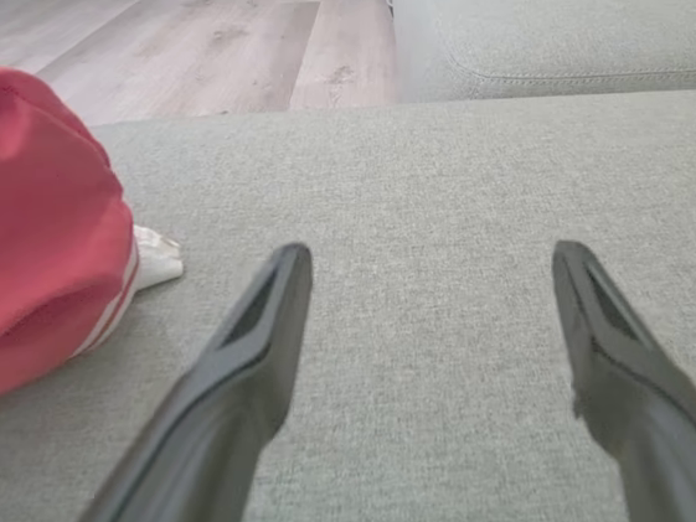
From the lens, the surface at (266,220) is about 0.289 m away.
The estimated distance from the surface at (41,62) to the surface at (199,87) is 0.585 m.
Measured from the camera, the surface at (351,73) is 1.565 m away.
